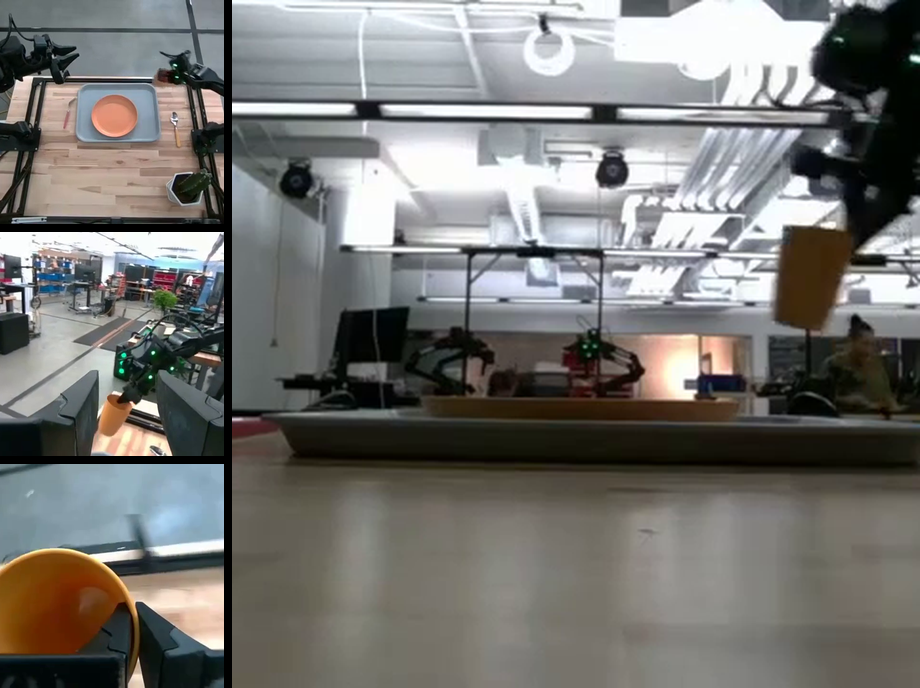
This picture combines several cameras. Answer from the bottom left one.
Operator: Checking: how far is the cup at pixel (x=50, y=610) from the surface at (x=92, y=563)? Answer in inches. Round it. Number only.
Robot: 3
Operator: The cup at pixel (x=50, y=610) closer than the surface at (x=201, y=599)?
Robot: Yep
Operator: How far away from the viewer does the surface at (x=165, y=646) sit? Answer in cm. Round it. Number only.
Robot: 6
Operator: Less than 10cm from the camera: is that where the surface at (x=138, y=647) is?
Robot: Yep
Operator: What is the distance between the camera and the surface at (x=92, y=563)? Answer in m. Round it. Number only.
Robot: 0.09
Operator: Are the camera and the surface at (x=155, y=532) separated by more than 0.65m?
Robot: Nope
